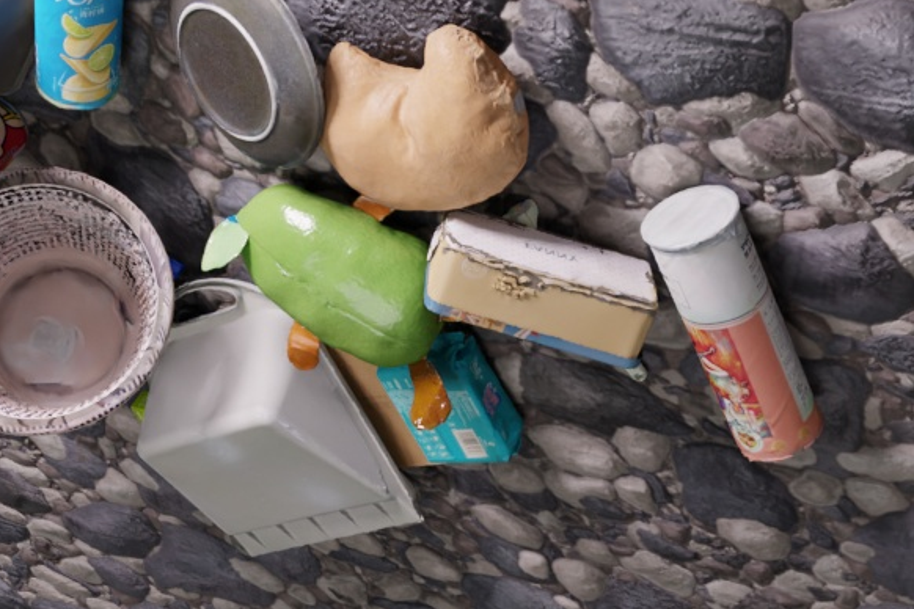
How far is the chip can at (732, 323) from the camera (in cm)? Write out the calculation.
Edge pixels: (677, 192), (797, 453)
Real size parallel to the image plane ~ 21.2 cm
Size in the image = sqrt((797 - 677)**2 + (453 - 192)**2) = 287 px
Focal length ~ 1440 px
Distance = focal length * real size / size in the image = 1440 * 21.2 / 287 = 106.4 cm
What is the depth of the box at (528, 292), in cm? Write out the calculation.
Edge pixels: (428, 255), (653, 321)
Real size parallel to the image plane ~ 17.5 cm
Size in the image = sqrt((653 - 428)**2 + (321 - 255)**2) = 234 px
Distance = focal length * real size / size in the image = 1440 * 17.5 / 234 = 107.7 cm
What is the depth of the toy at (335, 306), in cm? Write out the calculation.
Edge pixels: (245, 204), (451, 409)
Real size parallel to the image plane ~ 23.9 cm
Size in the image = sqrt((451 - 245)**2 + (409 - 204)**2) = 291 px
Distance = focal length * real size / size in the image = 1440 * 23.9 / 291 = 118.3 cm
